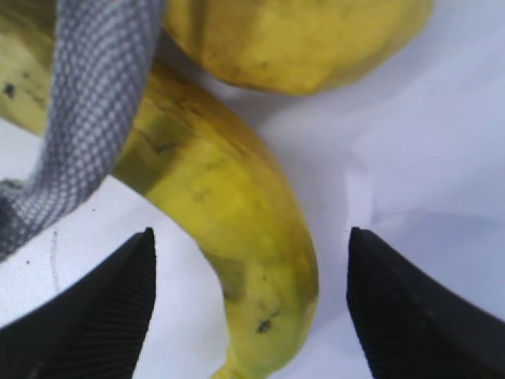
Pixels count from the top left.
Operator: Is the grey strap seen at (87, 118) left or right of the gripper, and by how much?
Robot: 3.1 cm to the left
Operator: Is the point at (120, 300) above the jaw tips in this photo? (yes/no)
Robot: no
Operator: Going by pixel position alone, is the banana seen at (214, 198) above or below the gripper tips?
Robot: above
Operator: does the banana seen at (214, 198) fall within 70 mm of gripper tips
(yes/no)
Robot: yes
